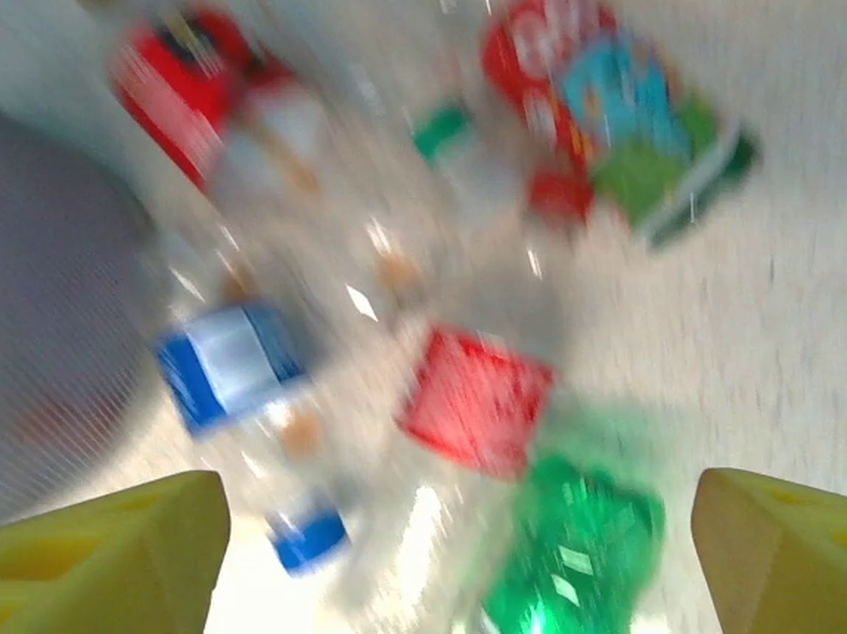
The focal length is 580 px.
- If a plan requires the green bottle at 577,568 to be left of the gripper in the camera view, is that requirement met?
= no
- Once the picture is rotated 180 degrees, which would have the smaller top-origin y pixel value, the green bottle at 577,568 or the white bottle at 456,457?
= the green bottle
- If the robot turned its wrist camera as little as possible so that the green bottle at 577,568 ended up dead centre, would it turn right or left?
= right
